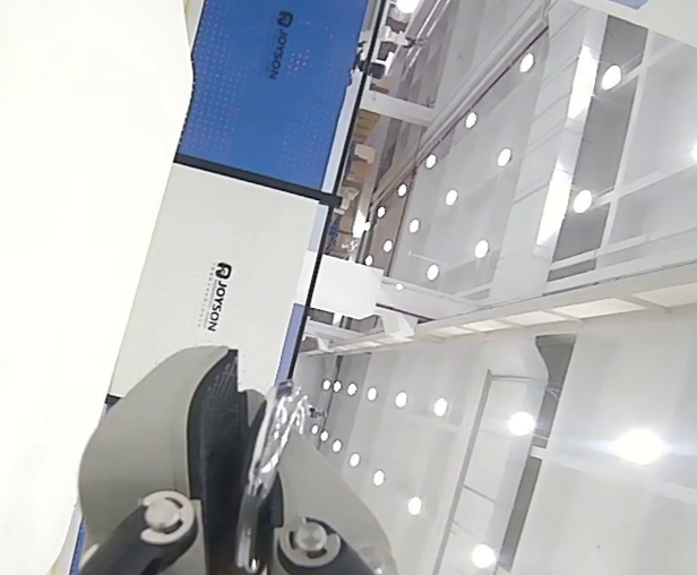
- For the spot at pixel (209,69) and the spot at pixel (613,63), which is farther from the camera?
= spot at pixel (613,63)
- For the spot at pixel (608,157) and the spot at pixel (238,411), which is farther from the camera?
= spot at pixel (608,157)
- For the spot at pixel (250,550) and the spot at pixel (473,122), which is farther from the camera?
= spot at pixel (473,122)
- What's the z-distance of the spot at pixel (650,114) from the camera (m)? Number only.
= 5.42
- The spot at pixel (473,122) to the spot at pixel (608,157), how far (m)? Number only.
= 2.07
